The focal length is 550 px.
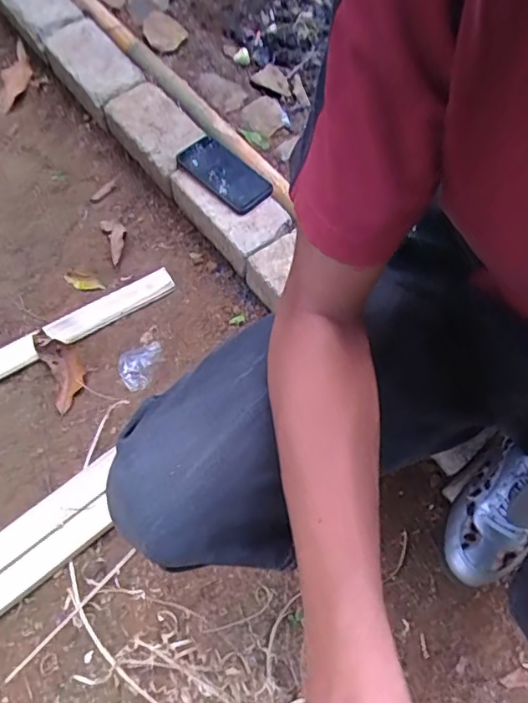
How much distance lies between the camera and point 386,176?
28.0 centimetres

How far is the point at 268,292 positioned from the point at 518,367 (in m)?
0.409

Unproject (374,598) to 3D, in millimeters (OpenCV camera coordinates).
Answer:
(52, 116, 259)

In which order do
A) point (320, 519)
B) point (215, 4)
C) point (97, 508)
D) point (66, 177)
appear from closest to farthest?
1. point (320, 519)
2. point (97, 508)
3. point (66, 177)
4. point (215, 4)

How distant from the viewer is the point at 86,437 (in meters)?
0.793

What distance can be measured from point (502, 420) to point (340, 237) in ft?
1.107

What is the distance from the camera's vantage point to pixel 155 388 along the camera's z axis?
0.838m

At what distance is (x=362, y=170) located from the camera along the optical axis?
283mm

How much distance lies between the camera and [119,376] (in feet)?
2.732

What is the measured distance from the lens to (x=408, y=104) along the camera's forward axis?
25.0 centimetres

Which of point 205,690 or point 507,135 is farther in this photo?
point 205,690

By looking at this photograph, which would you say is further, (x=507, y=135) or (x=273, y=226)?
(x=273, y=226)

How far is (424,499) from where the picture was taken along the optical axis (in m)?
0.724

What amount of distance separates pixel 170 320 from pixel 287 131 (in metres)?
0.419

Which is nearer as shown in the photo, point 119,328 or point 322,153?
point 322,153

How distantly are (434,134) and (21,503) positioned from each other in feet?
2.293

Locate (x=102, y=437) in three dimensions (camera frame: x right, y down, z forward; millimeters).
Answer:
(-229, 122, 779)

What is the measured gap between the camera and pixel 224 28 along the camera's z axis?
1262 millimetres

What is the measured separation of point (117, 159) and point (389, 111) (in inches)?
33.98

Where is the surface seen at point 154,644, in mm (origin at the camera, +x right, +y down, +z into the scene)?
(-131, 351, 657)

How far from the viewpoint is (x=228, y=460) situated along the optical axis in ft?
1.207

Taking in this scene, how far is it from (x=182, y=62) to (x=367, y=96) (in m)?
0.986

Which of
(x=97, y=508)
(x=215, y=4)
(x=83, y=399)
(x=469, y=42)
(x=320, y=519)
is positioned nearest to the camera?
(x=469, y=42)
